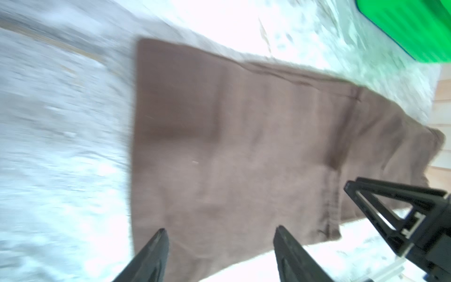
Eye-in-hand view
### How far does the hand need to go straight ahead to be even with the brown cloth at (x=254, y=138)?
Around 101mm

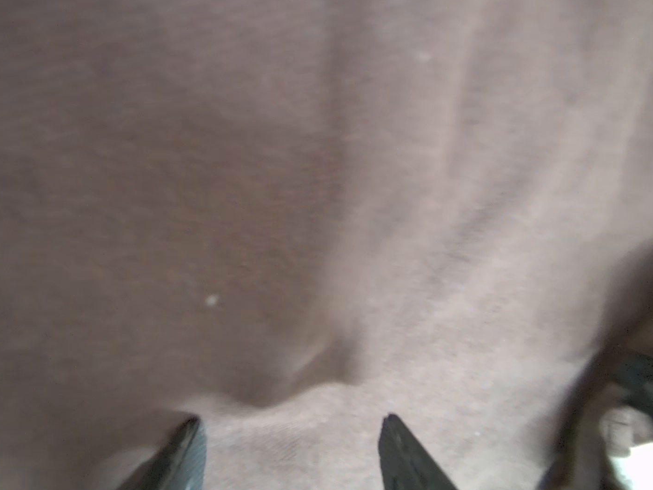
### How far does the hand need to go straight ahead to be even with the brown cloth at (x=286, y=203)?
Around 16mm

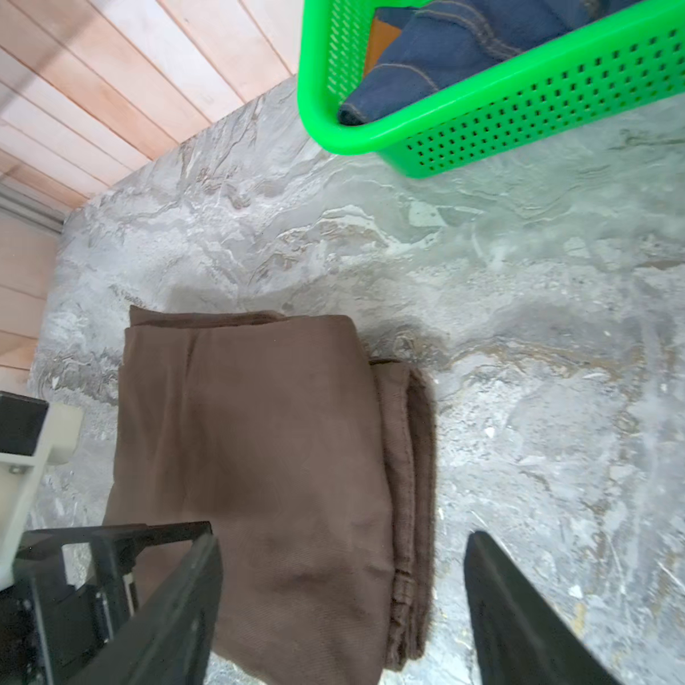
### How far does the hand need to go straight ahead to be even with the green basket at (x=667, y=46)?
Around 161mm

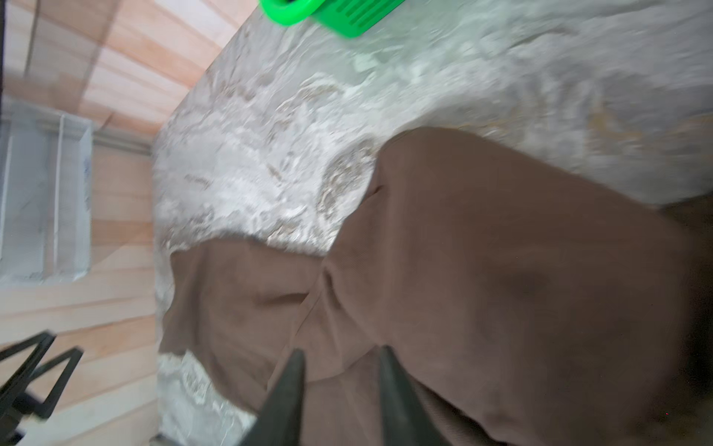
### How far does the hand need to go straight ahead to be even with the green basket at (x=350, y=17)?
Around 250mm

